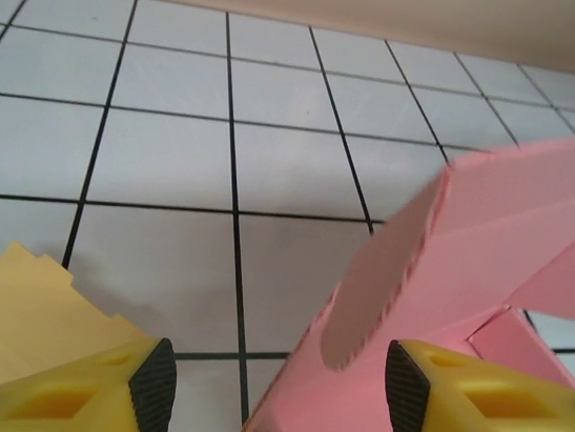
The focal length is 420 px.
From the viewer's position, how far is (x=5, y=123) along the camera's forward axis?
0.29m

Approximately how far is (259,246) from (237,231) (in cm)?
1.8

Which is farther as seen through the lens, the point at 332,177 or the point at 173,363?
the point at 332,177

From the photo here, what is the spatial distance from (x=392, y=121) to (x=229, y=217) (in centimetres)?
21.0

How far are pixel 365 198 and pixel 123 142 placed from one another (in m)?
0.19

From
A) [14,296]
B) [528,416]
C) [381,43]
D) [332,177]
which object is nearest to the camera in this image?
[528,416]

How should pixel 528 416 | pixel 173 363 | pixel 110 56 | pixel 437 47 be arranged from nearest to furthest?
pixel 528 416 → pixel 173 363 → pixel 110 56 → pixel 437 47

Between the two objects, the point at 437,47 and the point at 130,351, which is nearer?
the point at 130,351

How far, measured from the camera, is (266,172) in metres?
0.32

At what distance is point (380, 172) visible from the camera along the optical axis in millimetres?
352

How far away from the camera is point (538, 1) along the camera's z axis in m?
0.55

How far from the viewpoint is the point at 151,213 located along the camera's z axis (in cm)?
26.9

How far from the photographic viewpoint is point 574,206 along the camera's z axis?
123mm

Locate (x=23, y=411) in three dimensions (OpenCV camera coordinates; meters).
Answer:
(-0.041, 0.030, 0.064)

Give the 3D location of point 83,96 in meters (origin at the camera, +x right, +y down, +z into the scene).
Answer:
(-0.163, -0.096, 0.324)

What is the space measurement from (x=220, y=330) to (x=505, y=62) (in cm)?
54.6

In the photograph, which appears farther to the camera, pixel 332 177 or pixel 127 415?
pixel 332 177

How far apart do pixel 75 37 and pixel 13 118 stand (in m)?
0.12

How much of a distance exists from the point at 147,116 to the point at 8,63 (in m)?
0.12

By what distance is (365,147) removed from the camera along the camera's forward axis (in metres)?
0.37

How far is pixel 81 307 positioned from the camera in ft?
0.60

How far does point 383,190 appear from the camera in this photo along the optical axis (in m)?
0.34

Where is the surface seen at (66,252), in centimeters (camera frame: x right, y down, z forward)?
(-12.8, 2.1, 23.7)
